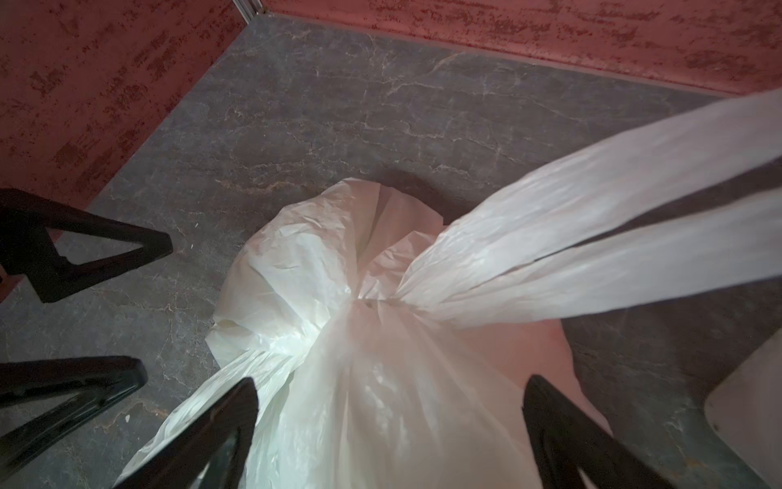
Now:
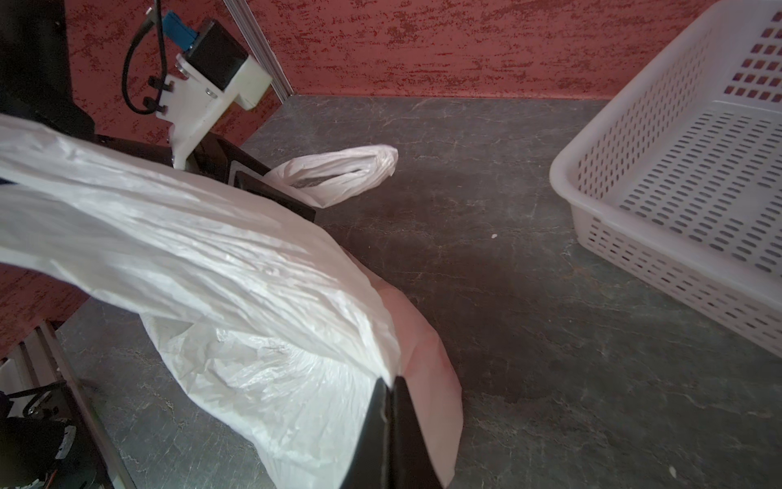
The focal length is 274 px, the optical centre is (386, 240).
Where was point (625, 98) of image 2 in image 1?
out of view
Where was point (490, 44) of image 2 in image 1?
out of view
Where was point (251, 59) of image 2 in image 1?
moved
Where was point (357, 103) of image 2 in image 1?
[350, 43]
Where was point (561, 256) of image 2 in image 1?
[666, 429]
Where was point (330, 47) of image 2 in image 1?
out of view
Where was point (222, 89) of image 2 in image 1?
moved
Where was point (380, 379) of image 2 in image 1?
moved
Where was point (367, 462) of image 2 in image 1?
on the gripper
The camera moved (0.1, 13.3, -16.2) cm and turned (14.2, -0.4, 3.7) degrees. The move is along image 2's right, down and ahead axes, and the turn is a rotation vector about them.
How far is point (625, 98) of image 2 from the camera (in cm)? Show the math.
Match in image 1: out of view, so can't triangulate
Depth: about 27.2 cm
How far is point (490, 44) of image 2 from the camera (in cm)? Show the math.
Match in image 1: out of view, so can't triangulate
Depth: about 47.1 cm
